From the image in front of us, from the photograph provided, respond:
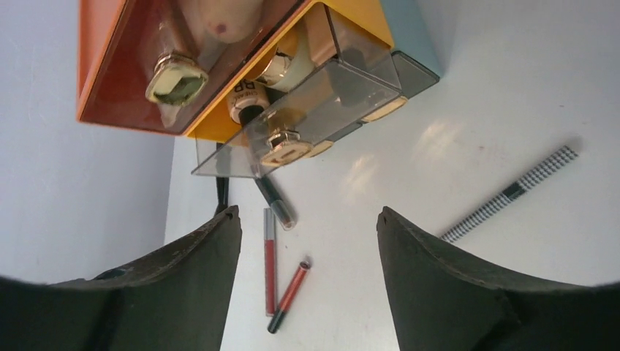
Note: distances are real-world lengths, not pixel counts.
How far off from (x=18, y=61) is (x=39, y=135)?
127 mm

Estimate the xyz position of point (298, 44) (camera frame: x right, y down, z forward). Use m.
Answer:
(-0.010, -0.091, 0.217)

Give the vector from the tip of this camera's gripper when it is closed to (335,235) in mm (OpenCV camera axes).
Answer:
(25, 46, 180)

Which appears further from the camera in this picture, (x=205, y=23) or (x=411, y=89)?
(x=411, y=89)

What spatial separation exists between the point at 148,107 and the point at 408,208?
0.708 feet

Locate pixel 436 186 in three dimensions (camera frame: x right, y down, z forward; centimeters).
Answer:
(10.0, 0.8, 25.5)

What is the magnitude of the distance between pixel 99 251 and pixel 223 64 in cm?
64.3

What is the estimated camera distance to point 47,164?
22.60 inches

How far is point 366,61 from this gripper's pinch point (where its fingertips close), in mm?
89

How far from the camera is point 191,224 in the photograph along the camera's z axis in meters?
0.585

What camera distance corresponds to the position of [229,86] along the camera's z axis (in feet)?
0.680

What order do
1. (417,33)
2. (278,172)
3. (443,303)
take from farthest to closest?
(278,172)
(417,33)
(443,303)

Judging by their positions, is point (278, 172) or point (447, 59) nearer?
point (447, 59)

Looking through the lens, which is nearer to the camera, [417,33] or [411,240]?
[411,240]

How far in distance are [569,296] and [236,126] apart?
27.2 cm

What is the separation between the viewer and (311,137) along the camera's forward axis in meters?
0.224

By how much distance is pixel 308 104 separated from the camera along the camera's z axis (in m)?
0.190

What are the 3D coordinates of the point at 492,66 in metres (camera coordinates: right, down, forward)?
(0.132, -0.080, 0.230)

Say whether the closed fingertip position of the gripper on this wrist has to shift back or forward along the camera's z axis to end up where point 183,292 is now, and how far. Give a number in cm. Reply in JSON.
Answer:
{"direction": "back", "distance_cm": 6.7}

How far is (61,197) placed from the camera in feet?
1.951

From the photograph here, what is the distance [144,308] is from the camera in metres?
0.063

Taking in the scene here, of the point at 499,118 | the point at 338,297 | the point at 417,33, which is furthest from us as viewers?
the point at 338,297

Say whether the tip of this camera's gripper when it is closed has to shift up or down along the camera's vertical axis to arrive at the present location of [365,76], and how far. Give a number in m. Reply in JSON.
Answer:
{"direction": "up", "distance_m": 0.071}

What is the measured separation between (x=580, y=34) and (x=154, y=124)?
0.958 feet

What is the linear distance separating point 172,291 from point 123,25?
133mm

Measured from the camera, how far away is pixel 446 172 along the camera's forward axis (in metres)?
0.250

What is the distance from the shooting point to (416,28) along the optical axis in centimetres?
24.8
